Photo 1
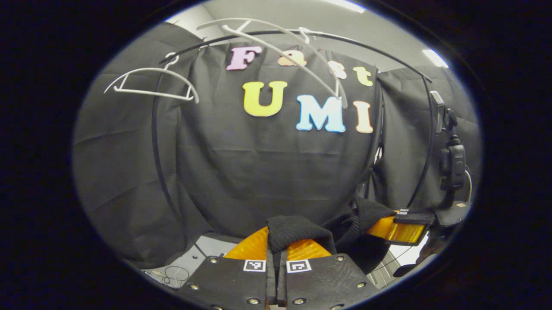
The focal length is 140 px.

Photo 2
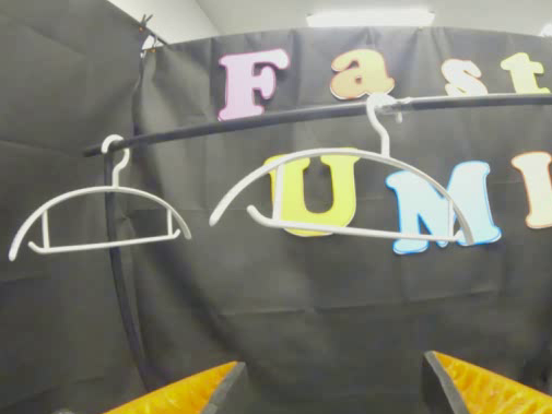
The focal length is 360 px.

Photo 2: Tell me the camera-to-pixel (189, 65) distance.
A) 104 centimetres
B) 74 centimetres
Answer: A
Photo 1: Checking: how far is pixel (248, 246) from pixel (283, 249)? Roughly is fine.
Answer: 3 centimetres
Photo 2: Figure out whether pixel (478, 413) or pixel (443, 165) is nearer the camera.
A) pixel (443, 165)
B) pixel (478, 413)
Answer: B
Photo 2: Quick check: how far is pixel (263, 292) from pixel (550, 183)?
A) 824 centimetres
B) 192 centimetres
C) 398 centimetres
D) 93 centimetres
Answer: D
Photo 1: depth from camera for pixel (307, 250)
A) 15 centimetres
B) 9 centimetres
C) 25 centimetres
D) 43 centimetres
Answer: B
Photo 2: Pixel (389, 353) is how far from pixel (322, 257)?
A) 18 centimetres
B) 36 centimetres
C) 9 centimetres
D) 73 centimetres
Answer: B
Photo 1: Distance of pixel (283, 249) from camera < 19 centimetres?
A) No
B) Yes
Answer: B
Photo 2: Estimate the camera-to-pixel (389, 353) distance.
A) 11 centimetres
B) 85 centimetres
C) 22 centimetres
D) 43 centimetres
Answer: B
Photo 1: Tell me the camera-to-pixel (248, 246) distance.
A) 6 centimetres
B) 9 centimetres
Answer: B
